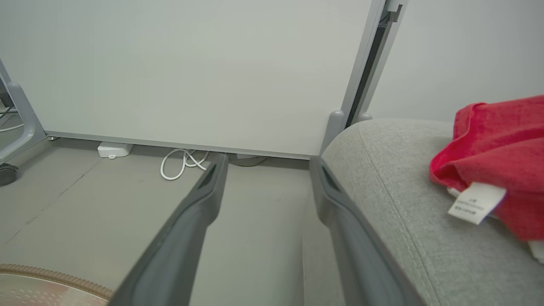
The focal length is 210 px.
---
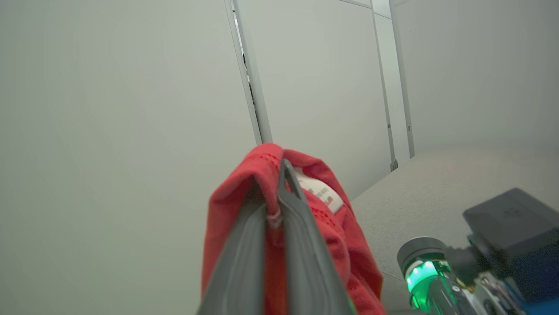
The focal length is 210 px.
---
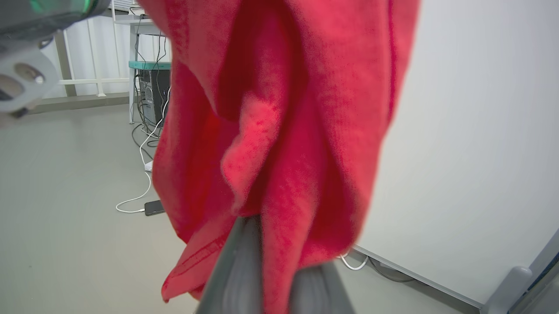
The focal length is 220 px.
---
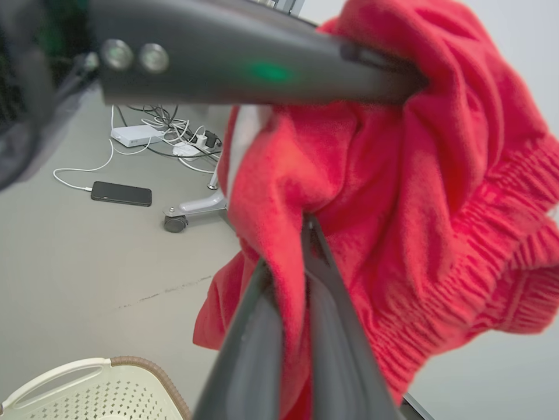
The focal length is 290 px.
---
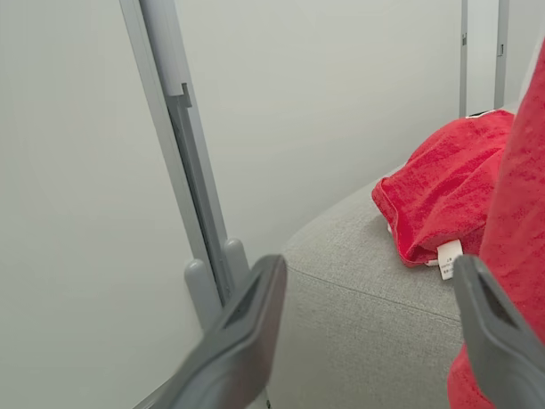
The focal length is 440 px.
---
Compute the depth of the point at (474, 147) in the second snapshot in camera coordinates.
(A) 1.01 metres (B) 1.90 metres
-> (A) 1.01 metres
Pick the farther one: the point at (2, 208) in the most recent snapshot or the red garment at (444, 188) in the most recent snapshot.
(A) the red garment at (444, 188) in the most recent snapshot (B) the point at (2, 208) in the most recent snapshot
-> (B) the point at (2, 208) in the most recent snapshot
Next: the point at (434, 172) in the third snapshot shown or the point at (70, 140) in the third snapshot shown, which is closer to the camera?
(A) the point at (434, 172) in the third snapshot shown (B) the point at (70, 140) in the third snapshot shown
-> (A) the point at (434, 172) in the third snapshot shown
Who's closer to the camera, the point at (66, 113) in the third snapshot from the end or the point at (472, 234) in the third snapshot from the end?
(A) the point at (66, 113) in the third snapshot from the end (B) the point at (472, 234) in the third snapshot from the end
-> (B) the point at (472, 234) in the third snapshot from the end
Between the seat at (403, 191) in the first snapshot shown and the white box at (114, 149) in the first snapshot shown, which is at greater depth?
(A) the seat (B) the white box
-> (B) the white box
